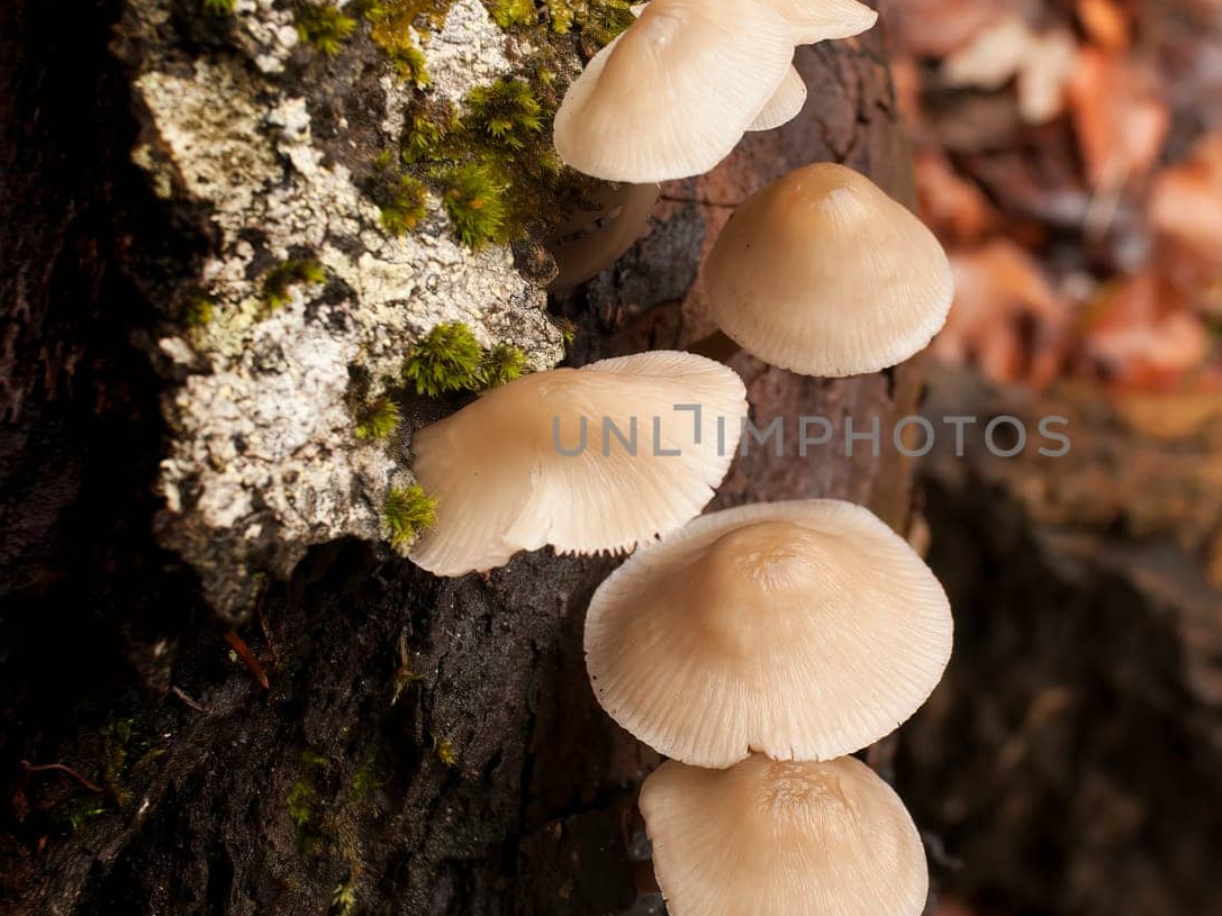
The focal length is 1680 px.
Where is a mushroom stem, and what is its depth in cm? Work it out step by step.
Pixel: (600, 230)
Edges: (546, 290), (645, 186)
Size in the image = sqrt((645 - 546)^2 + (290 - 186)^2) = 144 px
Physical size: about 1.4 cm
Distance from the camera = focal length * physical size / size in the image = 1680 * 1.4 / 144 = 16.3 cm
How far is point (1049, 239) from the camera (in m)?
0.365
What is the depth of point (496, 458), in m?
0.141
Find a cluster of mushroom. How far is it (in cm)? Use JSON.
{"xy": [758, 576], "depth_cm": 15.1}
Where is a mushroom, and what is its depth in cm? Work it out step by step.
Pixel: (767, 633)
Edges: (587, 659), (950, 611)
Size in the image = sqrt((950 - 587)^2 + (659 - 611)^2) = 366 px
Physical size: about 3.3 cm
Distance from the camera = focal length * physical size / size in the image = 1680 * 3.3 / 366 = 15.1 cm
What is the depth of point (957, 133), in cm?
36.3
